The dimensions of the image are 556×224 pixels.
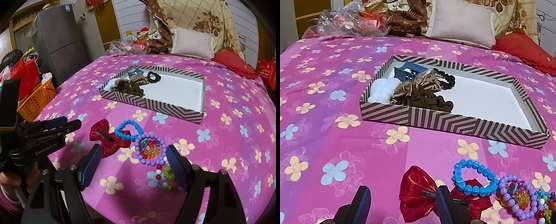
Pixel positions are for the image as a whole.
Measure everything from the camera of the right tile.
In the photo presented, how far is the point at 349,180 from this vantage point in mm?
195

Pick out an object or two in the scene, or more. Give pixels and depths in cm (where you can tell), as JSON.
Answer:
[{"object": "blue bead bracelet", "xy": [474, 179]}, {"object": "multicoloured bead string", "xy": [546, 210]}, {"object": "red bow hair clip", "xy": [418, 199], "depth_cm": 17.1}, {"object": "striped box", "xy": [461, 121], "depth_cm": 26.0}, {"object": "red cushion", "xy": [528, 54], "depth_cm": 75.0}, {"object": "purple bead bracelet", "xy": [519, 199]}]

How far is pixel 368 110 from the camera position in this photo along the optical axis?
27.2 cm

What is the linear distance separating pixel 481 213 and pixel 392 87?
0.230m

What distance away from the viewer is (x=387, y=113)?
0.272 metres

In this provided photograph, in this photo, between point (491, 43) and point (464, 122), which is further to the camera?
point (491, 43)

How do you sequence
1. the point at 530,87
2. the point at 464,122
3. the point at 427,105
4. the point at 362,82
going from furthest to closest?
the point at 530,87 > the point at 362,82 > the point at 427,105 > the point at 464,122

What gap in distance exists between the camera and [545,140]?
0.839ft

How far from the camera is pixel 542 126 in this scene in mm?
280

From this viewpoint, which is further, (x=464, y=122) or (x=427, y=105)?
(x=427, y=105)

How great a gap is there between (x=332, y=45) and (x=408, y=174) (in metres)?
0.662

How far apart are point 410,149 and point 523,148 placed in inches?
7.84

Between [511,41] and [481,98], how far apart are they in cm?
70.9

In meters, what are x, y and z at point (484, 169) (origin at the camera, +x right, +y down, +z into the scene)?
(0.092, 0.075, 0.221)

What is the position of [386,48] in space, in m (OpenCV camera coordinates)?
(-0.107, -0.230, 0.602)

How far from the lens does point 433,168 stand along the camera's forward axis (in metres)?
0.223

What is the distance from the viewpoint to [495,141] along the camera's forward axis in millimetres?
277

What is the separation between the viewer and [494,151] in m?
0.257
